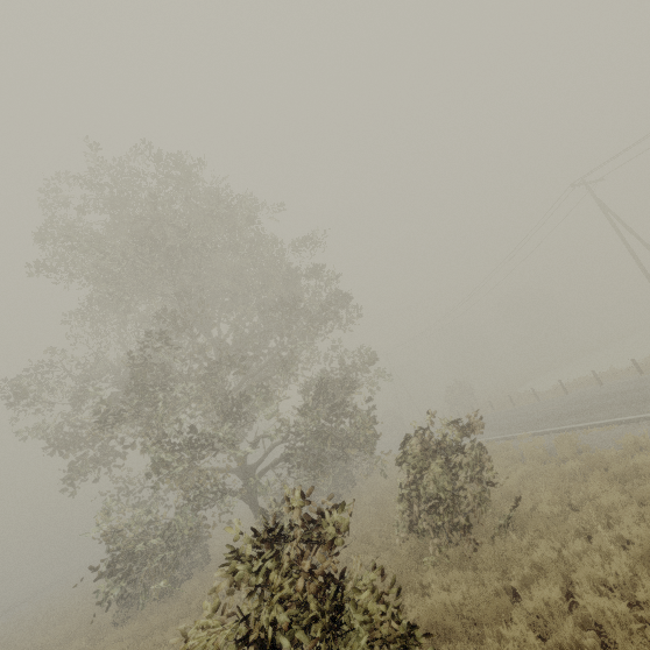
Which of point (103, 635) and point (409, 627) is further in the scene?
point (103, 635)

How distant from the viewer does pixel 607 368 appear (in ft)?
102

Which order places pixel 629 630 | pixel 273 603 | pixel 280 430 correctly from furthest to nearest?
pixel 280 430 → pixel 629 630 → pixel 273 603

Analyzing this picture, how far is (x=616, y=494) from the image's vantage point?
25.9ft

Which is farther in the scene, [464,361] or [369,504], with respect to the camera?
[464,361]

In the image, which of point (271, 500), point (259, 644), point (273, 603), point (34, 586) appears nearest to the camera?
point (273, 603)

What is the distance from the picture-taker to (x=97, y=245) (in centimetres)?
1478

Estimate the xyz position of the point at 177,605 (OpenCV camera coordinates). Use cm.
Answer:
(-544, 1035, 1428)

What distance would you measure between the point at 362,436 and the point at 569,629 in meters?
9.56

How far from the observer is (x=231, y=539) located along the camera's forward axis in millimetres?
22749

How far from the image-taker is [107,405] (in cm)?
1276

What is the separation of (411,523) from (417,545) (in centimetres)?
51

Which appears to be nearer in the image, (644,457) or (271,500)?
(644,457)

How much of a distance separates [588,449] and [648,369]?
12.7m

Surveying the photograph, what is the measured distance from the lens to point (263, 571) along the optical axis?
3909 millimetres

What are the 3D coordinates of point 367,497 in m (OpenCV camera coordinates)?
(2.00, 8.04, 17.63)

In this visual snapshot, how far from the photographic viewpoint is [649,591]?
4.81 meters
